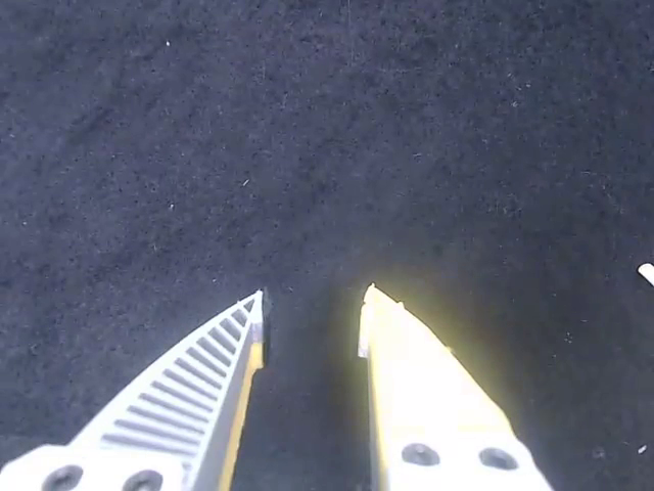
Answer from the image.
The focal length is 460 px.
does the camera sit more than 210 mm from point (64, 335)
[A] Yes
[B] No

[B] No

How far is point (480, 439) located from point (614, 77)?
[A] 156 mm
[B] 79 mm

[A] 156 mm

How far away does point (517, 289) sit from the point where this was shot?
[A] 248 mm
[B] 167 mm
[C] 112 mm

[B] 167 mm

